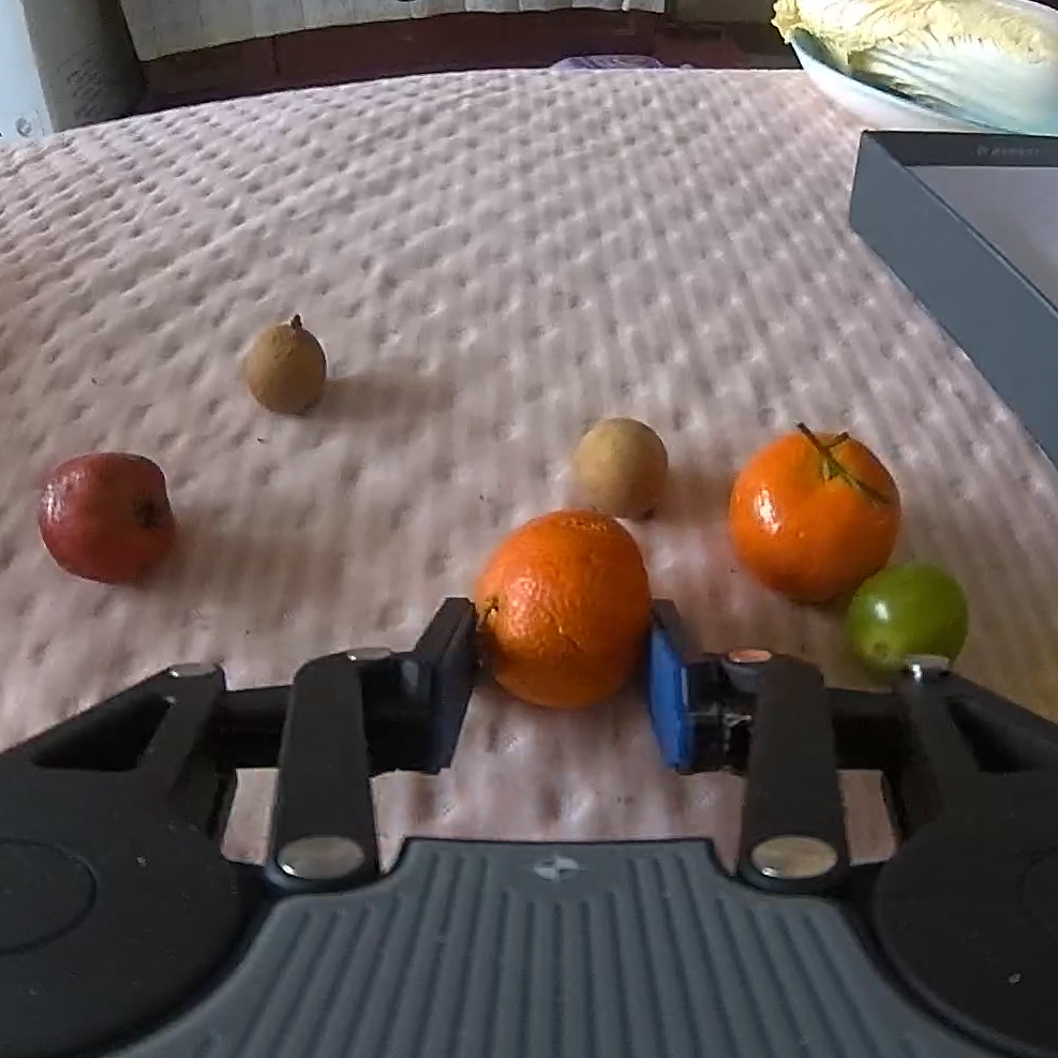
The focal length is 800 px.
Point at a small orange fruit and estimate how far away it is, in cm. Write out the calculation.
Location: (564, 590)
Endpoints: (547, 514), (582, 706)
Span in the image = √((582 − 547)² + (706 − 514)²) = 195 px
Actual span ≈ 3.6 cm
Distance from the camera = focal length × actual span / span in the image = 800 × 3.6 / 195 = 14.8 cm
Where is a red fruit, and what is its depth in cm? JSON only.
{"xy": [106, 521], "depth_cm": 16.8}
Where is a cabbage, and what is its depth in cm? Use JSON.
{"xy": [999, 62], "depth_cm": 34.9}
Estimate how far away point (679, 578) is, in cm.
18.6
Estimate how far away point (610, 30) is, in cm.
156.2
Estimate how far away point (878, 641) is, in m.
0.15
